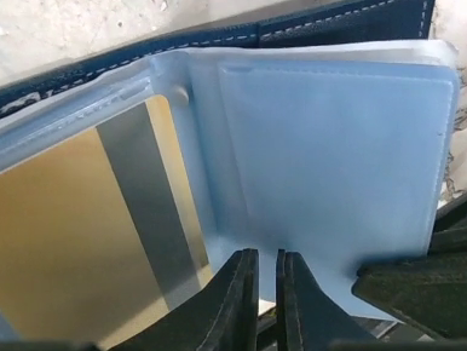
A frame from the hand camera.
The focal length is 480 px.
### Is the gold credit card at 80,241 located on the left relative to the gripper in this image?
Yes

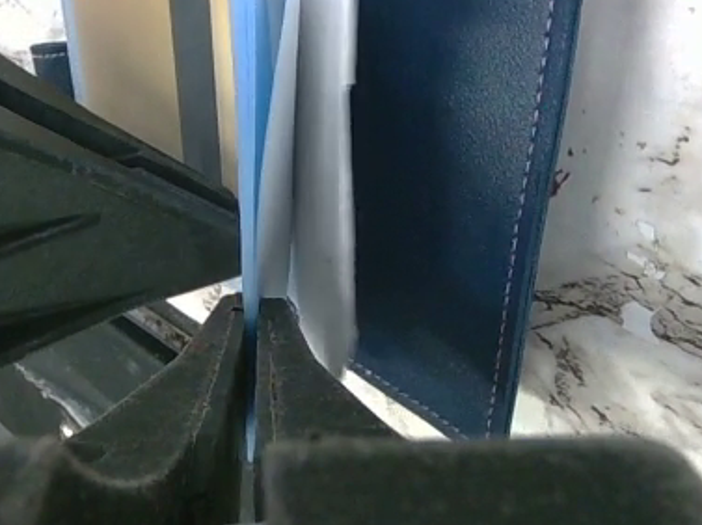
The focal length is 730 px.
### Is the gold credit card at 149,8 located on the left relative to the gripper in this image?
Yes

